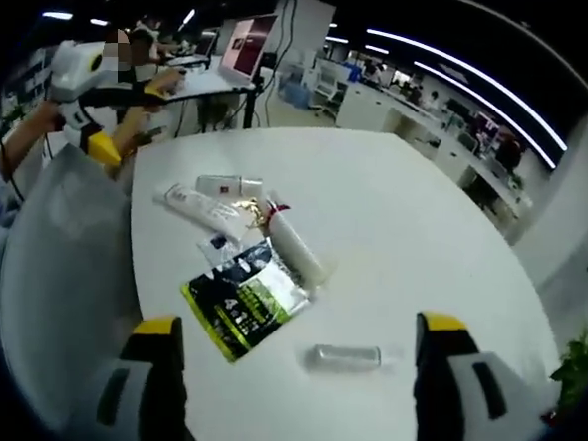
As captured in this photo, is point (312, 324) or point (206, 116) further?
point (206, 116)

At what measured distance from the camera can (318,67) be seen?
279.3 cm

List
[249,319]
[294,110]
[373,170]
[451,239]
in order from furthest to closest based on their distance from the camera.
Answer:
[294,110] > [373,170] > [451,239] > [249,319]

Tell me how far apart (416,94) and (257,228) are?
575.5cm

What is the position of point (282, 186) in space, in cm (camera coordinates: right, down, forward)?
(-2.3, -6.9, 42.2)

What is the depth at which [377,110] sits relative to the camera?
2.24 m

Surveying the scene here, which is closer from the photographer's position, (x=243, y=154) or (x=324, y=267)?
(x=324, y=267)

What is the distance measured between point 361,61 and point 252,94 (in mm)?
5013

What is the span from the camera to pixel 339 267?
0.31m

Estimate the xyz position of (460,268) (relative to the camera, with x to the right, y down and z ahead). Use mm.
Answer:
(401, 114, 377)

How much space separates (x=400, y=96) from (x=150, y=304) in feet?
18.10

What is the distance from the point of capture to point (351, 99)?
250.8cm

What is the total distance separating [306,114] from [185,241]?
3.15m

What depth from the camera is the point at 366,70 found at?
386.6 cm

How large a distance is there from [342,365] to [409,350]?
0.11 meters

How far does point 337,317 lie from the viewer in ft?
0.84

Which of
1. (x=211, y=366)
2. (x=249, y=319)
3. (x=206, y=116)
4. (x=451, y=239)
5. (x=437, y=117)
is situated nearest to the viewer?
(x=211, y=366)

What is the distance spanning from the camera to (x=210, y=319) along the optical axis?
0.22 m

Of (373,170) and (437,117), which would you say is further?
(437,117)

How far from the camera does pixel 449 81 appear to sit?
3169mm

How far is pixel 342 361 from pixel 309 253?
0.15 meters

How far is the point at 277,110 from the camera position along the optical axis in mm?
2815

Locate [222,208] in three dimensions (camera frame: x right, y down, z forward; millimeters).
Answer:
(-112, -19, 315)
